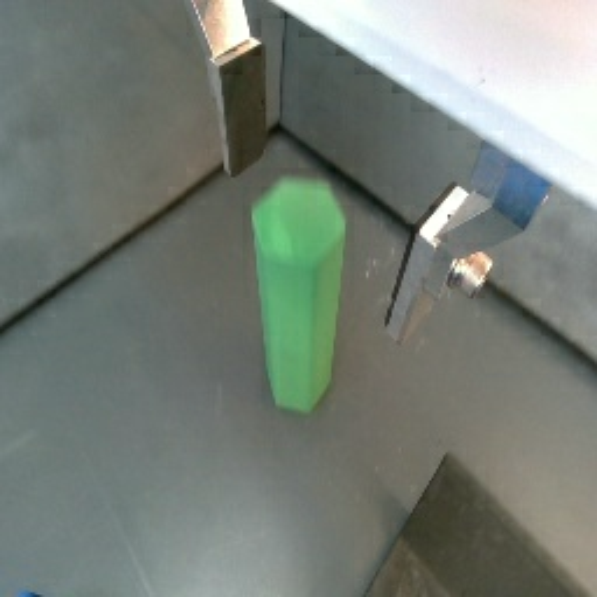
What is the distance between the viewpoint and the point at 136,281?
27.4 centimetres

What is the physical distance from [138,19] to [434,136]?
0.240m

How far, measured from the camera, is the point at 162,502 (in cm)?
19.8

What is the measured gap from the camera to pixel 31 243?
25.5 centimetres

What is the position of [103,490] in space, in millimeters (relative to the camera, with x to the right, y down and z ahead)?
(-104, 79, 201)

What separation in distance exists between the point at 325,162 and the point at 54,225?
0.224 metres

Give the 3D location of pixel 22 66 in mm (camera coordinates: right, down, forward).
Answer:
(-186, -121, 250)

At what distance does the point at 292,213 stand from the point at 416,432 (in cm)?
12.7

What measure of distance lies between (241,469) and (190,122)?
22.2 cm

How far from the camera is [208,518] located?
19.3cm

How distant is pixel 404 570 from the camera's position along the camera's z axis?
0.572 ft

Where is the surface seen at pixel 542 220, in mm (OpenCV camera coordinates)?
(166, -40, 240)

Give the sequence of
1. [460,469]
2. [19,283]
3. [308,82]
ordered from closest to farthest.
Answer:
[460,469], [19,283], [308,82]

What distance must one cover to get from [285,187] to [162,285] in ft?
0.476

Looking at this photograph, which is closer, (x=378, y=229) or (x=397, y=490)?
(x=397, y=490)

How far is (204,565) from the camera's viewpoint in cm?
18.3

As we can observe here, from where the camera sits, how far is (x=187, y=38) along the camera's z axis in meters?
0.307

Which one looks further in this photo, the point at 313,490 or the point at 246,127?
the point at 313,490

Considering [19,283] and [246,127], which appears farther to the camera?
[19,283]

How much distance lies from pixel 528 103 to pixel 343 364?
0.603ft

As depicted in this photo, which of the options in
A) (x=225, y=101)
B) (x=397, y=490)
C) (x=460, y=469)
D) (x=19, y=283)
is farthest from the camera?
(x=19, y=283)

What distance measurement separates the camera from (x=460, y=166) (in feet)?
0.865

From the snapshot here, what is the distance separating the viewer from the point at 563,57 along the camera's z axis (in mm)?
61
